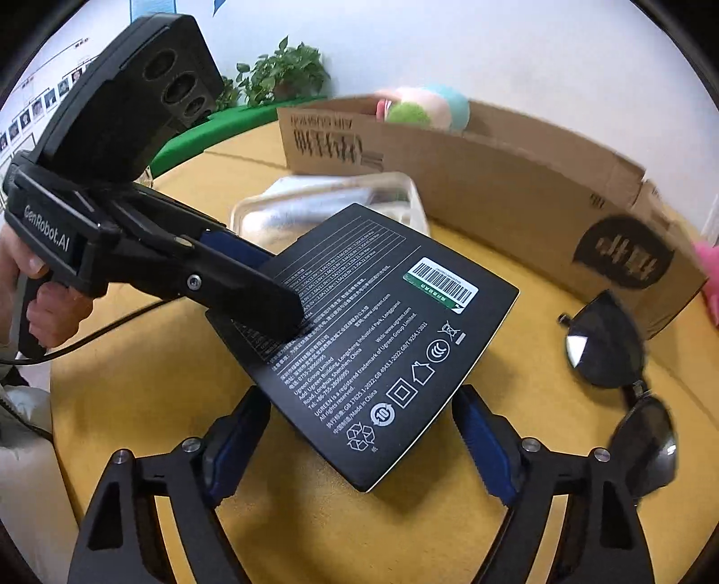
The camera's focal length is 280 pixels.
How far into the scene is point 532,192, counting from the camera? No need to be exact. It's about 15 cm away.
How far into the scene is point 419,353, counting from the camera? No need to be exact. It's about 10 cm away.
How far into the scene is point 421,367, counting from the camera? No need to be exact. It's about 9 cm away.
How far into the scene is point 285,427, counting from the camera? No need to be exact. It's about 13 cm away.
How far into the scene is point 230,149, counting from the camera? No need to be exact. It's about 47 cm away.
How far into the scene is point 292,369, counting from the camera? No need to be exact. It's about 10 cm away.
